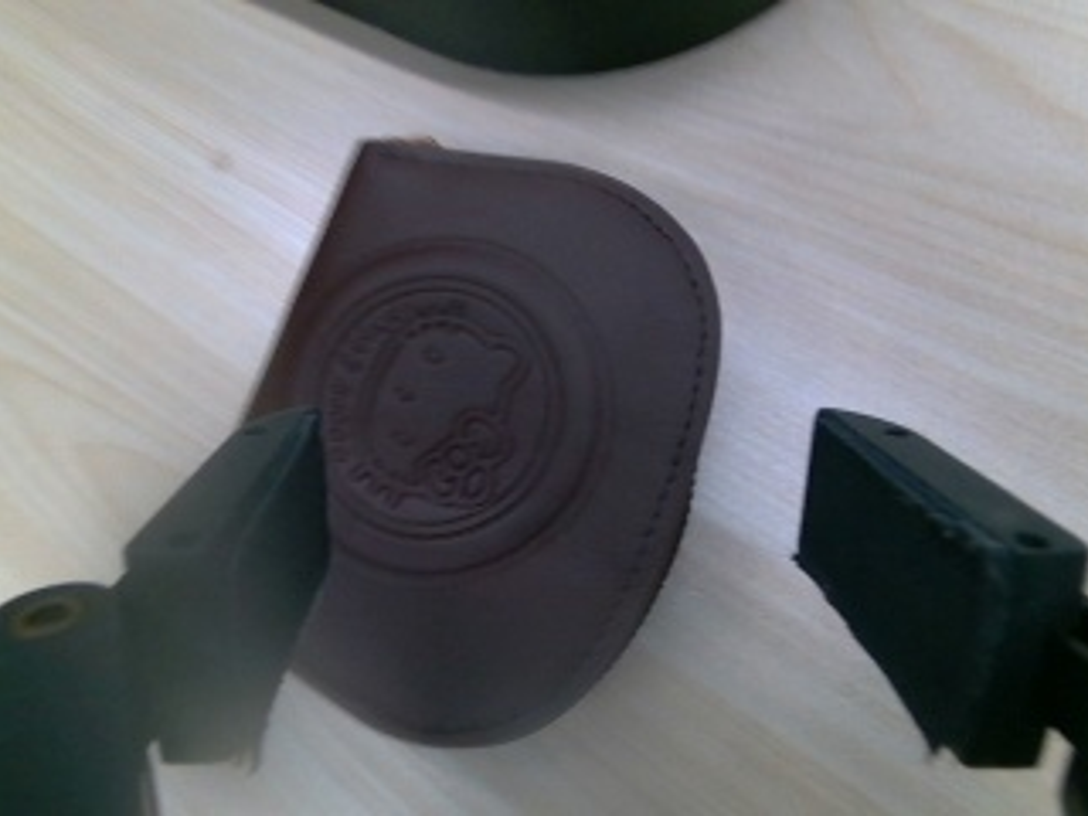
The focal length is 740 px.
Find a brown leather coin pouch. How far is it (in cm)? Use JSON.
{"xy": [498, 348], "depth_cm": 13.5}
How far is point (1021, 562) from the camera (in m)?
0.065
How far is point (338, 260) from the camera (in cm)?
14.5
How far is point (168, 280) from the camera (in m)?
0.190
